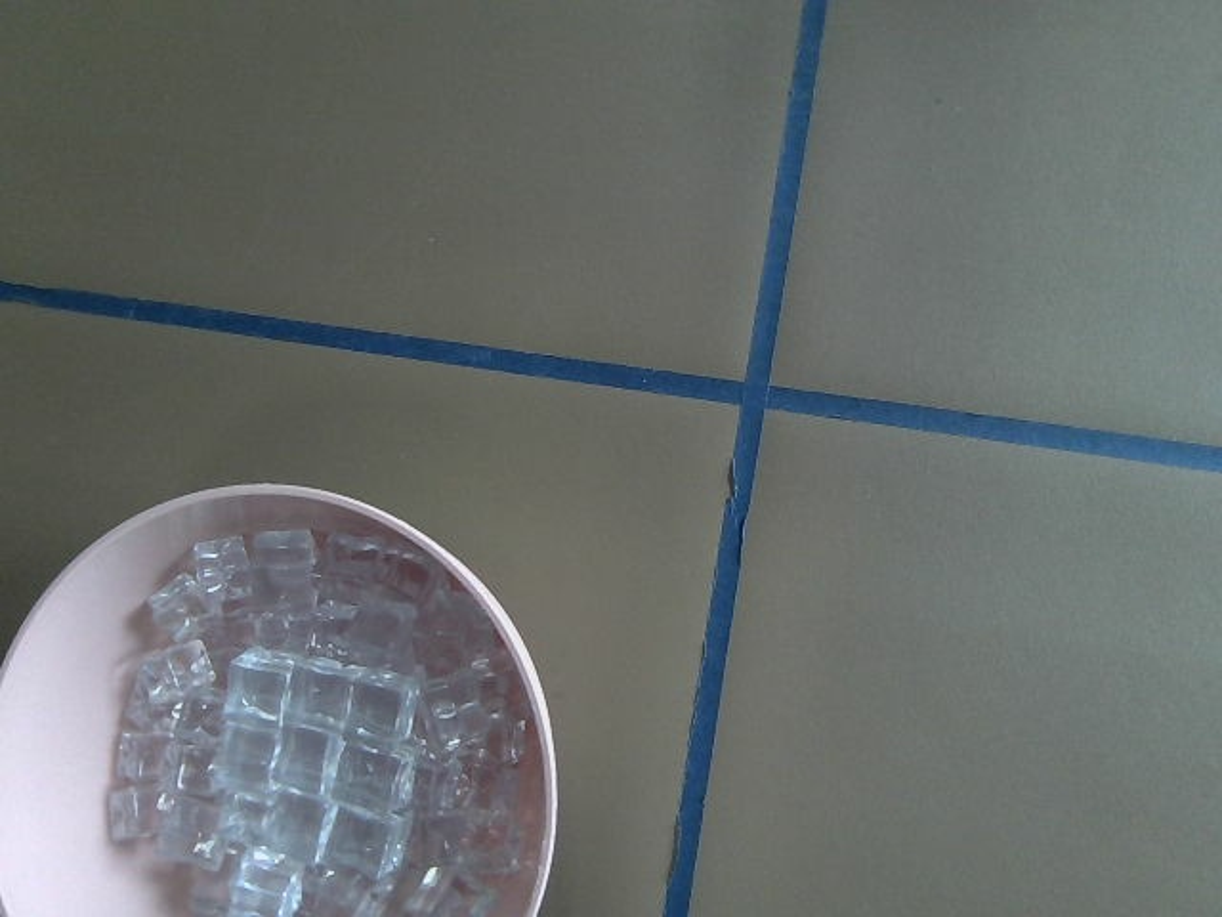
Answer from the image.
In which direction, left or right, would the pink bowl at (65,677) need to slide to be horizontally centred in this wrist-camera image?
right
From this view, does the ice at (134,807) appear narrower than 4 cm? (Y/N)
Y
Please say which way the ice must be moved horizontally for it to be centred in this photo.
right
